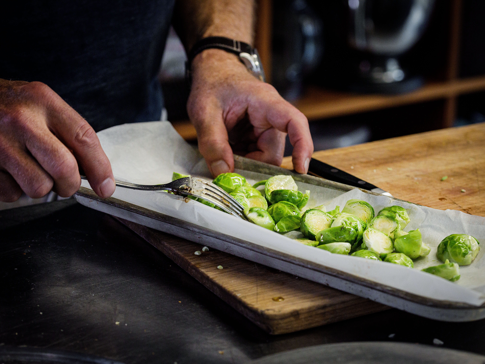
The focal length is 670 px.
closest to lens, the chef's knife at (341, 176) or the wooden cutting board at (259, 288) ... The wooden cutting board.
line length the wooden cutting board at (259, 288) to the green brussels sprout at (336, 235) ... 8.7cm.
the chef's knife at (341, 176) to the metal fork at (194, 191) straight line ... 18.8cm.
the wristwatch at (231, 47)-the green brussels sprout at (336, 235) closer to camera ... The green brussels sprout.
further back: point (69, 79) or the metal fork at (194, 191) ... Point (69, 79).
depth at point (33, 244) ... 64.2cm.
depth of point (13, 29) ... 76.3cm.
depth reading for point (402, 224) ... 60.6cm.
